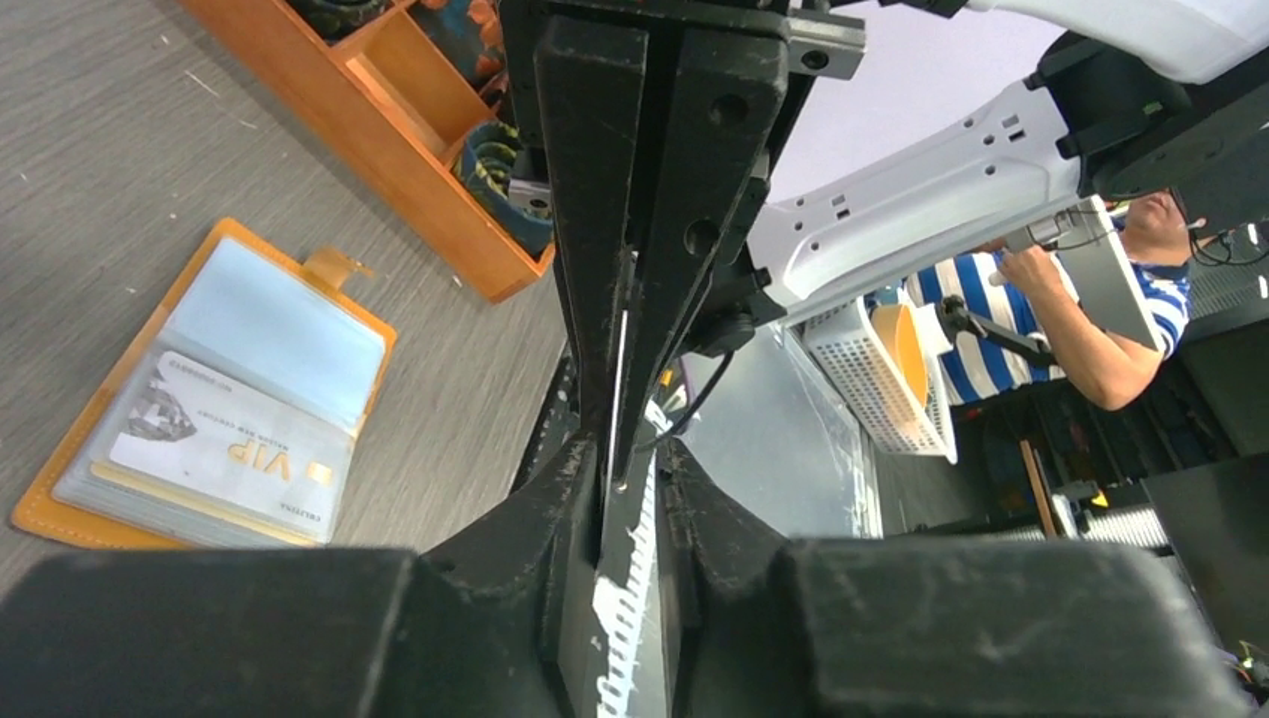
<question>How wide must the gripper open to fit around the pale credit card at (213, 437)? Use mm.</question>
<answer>Just about 50 mm.</answer>
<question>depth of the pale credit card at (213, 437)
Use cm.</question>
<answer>It's roughly 25.9 cm from the lens.</answer>
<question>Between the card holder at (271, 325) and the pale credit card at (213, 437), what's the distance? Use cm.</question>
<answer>About 6.5 cm apart.</answer>
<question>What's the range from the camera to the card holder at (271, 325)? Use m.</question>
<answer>0.302 m, roughly.</answer>
